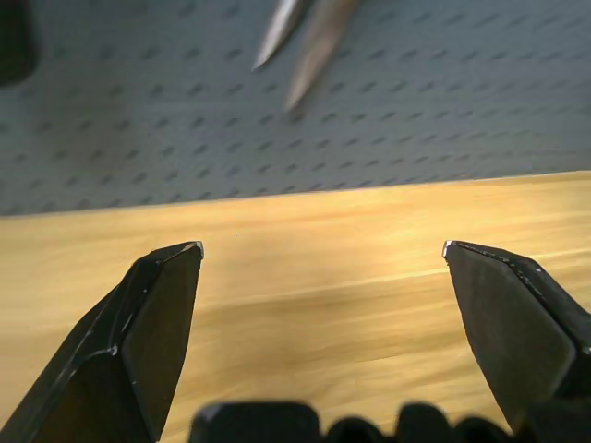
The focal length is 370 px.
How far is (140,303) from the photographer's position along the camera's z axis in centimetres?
6.8

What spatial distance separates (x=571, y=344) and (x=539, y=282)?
1.4 centimetres

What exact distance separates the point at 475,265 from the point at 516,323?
0.02 meters

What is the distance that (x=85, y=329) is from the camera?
6.4cm

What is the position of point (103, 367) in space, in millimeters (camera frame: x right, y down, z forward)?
(-32, 24, 60)

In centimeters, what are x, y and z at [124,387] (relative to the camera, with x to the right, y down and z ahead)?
(-3.0, 2.9, 6.3)

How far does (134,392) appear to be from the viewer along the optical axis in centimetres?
6.4

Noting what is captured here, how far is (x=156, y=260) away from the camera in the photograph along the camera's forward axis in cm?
7.9

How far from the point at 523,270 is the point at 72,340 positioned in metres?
0.09

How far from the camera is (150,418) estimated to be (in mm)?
68

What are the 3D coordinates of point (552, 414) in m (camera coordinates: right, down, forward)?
(0.037, 0.028, 0.052)

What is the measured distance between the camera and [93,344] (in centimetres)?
6.0

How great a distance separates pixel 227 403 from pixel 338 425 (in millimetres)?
17

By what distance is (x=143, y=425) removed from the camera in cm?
6.7

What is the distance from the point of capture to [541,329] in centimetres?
6.7

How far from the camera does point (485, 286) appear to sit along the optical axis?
0.09m
